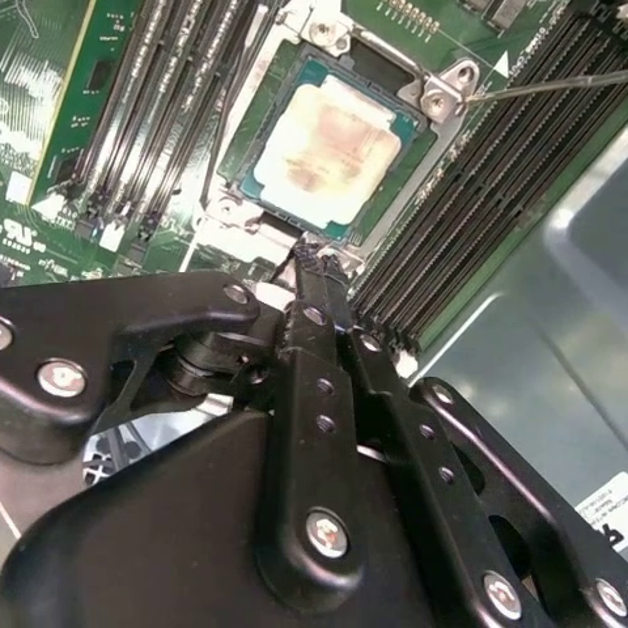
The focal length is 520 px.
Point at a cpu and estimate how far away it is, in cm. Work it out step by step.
Pixel: (323, 147)
Edge pixels: (296, 216), (361, 92)
Apparent size = √((361 - 296)² + (216 - 92)²) = 140 px
Actual size ≈ 4.9 cm
Distance = focal length · actual size / apparent size = 520 · 4.9 / 140 = 18.2 cm
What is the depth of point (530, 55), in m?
0.175
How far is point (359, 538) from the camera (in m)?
0.064
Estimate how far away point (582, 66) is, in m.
0.174
